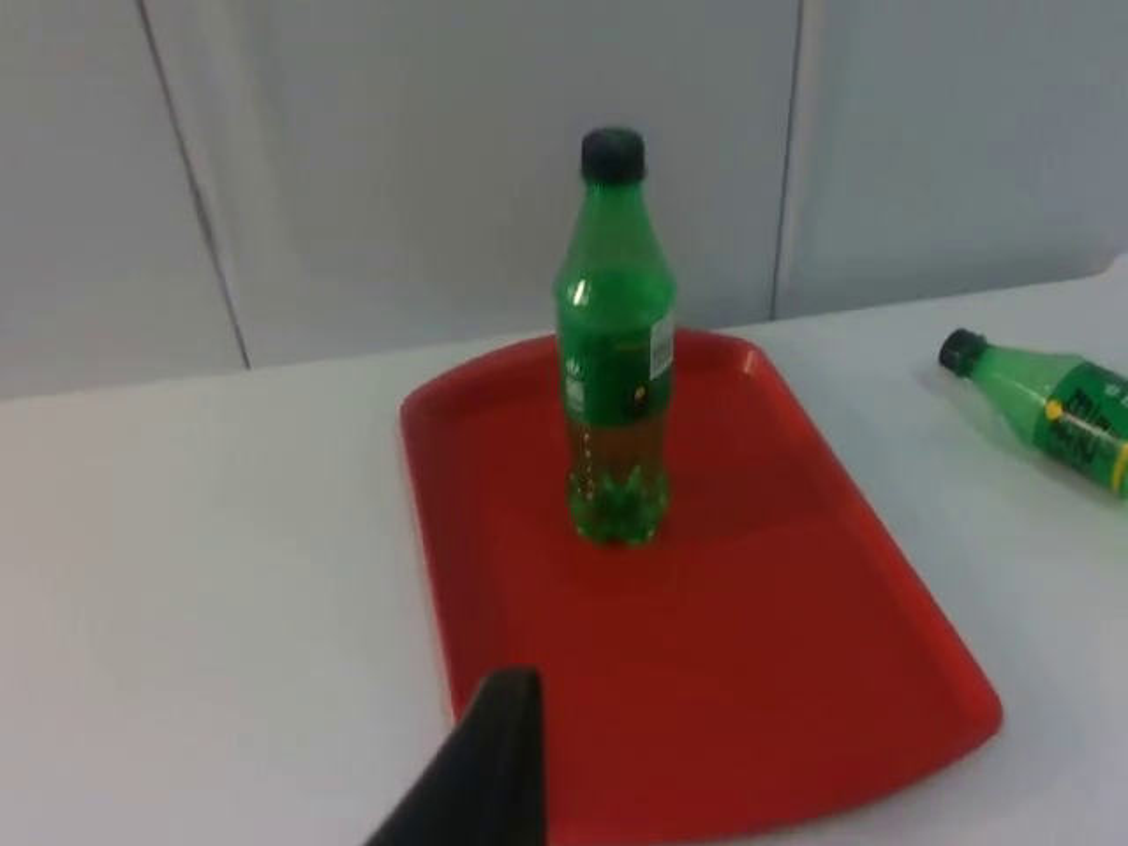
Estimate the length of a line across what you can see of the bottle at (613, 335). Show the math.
Actual size ≈ 5.7 cm
Opposite edges: (557, 335), (672, 335)
Apparent size = 672 − 557 = 115 px
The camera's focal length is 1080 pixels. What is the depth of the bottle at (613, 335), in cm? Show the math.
Distance from the camera = focal length × actual size / apparent size = 1080 × 5.7 / 115 = 53.5 cm
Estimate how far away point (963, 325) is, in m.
0.793
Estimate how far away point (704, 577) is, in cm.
59.9
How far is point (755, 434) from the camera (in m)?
0.696
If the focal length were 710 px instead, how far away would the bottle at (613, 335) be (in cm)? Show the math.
Distance from the camera = focal length × actual size / apparent size = 710 × 5.7 / 115 = 35.2 cm
